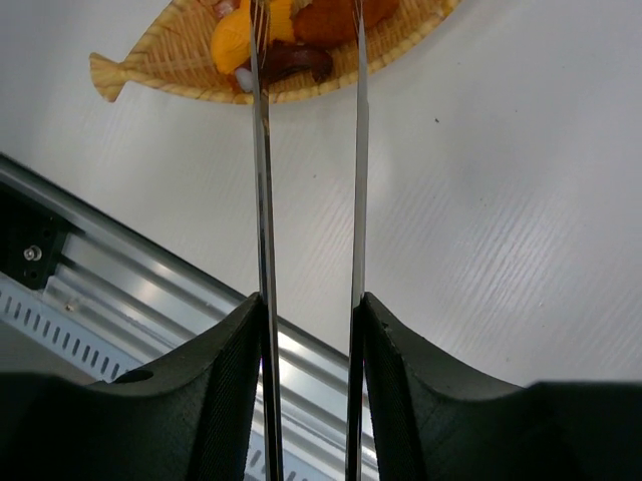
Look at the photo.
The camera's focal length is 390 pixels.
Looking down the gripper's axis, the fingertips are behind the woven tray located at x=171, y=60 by 0.18 m.
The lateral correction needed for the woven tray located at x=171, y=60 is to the left.
